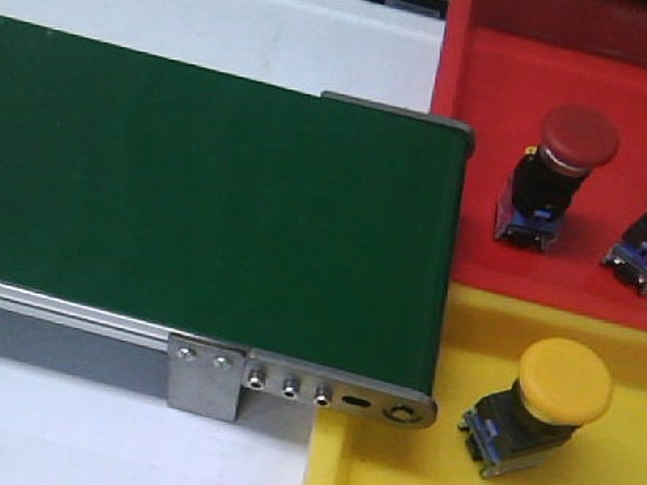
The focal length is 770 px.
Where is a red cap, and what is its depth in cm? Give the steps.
Pixel: (578, 134)
Opposite edges: (542, 137), (617, 137)
Apparent size = 617 - 542 = 75 px
Physical size ~ 3.6 cm
Distance = focal length * physical size / apparent size = 770 * 3.6 / 75 = 37.0 cm
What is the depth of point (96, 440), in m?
0.360
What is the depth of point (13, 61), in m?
0.373
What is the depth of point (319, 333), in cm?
31.8
